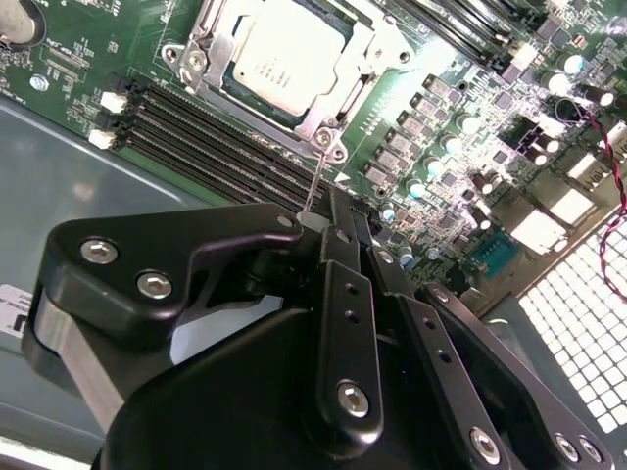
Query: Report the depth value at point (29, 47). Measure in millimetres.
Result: 183
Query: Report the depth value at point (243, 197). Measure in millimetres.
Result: 218
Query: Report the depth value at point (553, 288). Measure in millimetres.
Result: 188
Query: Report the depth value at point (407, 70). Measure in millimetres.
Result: 183
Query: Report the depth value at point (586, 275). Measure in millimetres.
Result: 176
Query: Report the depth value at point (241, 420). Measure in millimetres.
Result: 60
